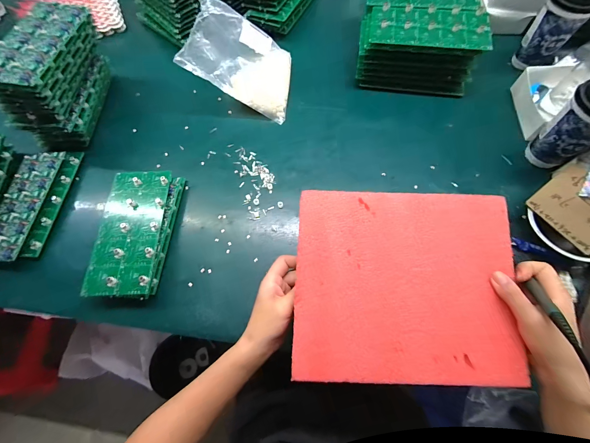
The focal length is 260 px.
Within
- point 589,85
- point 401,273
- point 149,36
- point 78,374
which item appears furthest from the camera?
point 78,374

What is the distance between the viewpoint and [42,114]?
0.494 metres

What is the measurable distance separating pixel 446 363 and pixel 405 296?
8.1cm

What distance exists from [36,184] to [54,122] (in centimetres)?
12.5

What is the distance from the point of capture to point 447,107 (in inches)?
22.10

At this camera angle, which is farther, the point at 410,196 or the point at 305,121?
the point at 305,121

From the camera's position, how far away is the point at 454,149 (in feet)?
1.749

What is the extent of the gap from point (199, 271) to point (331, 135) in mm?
372

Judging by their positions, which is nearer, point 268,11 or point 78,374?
point 268,11

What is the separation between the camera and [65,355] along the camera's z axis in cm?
106.8

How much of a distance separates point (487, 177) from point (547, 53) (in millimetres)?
360

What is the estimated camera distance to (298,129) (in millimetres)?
570

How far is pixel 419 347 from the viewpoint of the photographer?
29.5 centimetres

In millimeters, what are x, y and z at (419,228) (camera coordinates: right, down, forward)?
(153, 9, 322)

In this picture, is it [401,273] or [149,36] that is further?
[149,36]

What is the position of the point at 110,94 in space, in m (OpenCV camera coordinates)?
(-0.461, -0.317, 0.659)

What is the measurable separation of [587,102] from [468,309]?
0.383 m

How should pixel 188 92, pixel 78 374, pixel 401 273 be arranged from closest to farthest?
pixel 401 273 → pixel 188 92 → pixel 78 374

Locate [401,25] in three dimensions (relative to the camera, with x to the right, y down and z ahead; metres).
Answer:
(0.217, -0.399, 0.536)

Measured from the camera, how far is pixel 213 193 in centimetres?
51.3

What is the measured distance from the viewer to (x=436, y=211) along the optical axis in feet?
1.073

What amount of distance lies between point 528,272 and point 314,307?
0.839 feet

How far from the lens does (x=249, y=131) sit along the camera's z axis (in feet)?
1.905
